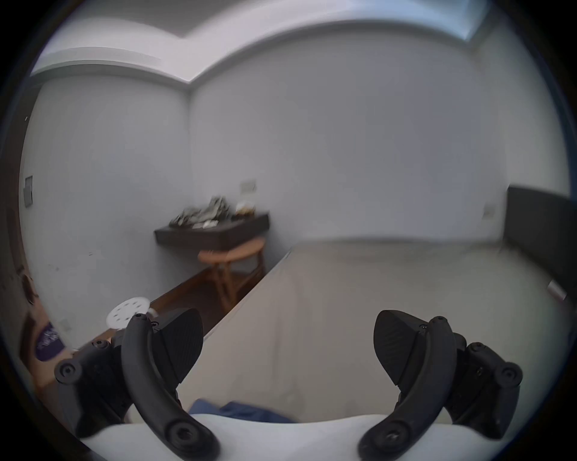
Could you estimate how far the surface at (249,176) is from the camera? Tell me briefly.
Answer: From where the picture was taken, the surface at (249,176) is about 147 cm away.
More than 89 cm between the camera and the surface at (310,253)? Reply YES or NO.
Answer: YES
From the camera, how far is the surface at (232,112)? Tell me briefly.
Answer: The surface at (232,112) lies at roughly 135 cm from the camera.
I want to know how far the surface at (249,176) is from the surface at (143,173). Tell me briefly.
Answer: Measured point to point, the surface at (249,176) and the surface at (143,173) are 106 cm apart.
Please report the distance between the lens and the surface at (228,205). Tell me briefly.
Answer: Looking through the camera, the surface at (228,205) is about 164 cm away.
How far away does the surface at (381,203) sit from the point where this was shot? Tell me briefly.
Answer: The surface at (381,203) appears at a camera distance of 114 cm.
